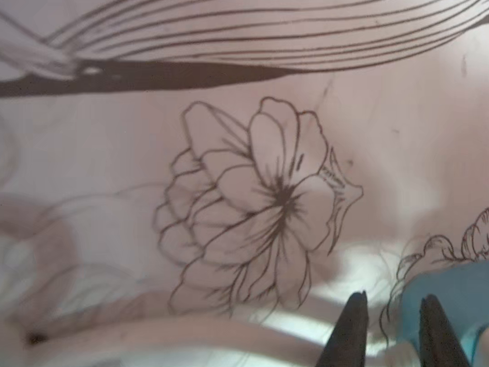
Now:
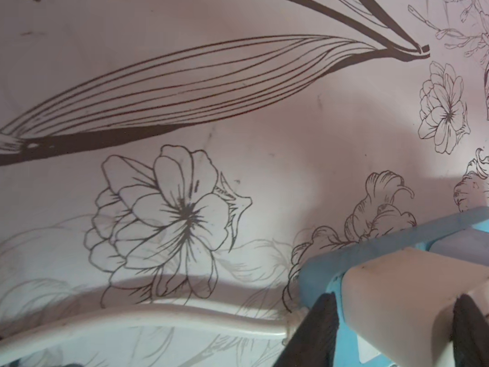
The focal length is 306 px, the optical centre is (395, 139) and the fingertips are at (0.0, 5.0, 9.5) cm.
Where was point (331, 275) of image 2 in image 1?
[464, 326]
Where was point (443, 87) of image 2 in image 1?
out of view
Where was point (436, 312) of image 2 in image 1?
out of view
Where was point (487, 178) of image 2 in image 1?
out of view
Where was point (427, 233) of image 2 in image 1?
out of view
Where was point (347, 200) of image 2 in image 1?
[472, 206]
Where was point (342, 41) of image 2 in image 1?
out of view
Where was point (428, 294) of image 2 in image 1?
out of view
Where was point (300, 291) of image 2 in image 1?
[400, 314]
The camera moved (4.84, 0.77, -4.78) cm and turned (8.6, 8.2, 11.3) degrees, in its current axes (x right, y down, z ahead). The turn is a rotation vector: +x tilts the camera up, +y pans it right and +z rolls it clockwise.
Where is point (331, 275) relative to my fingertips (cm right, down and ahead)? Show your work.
In image 1: (464, 326)
Lens distortion: small
Corrected for the turn = (464, 326) rotated by (-8.6, -8.2, -11.3) degrees = (467, 373)
Shift in x = 467 - 331 = 136 px
Pixels from centre = 467 - 395 = 72 px
Depth = (focal length × move right - pixels from centre × move ahead) / shift = (306 × 4.84 - 72 × (-4.78)) / 136 = (1481.04 - (-344.16)) / 136 = 1825.2 / 136 = 13.4 cm
Right of the camera ≈ -2.8 cm
Down from the camera ≈ 5.6 cm
Offset = (right, down, depth) - fingertips = (-2.8, 5.6, 13.4) - (0.0, 5.0, 9.5) = (-2.8, 0.6, 3.9) cm
Would the fingertips close on that exact spot? no
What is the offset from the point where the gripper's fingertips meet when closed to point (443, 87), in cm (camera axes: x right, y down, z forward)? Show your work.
In image 1: out of view, so can't triangulate
Depth ≈ 23.4 cm
Right of the camera ≈ 3.6 cm
Down from the camera ≈ -3.7 cm
Offset = (right, down, depth) - fingertips = (3.6, -3.7, 23.4) - (0.0, 5.0, 9.5) = (3.6, -8.7, 13.9) cm
Would the fingertips close on that exact spot? no
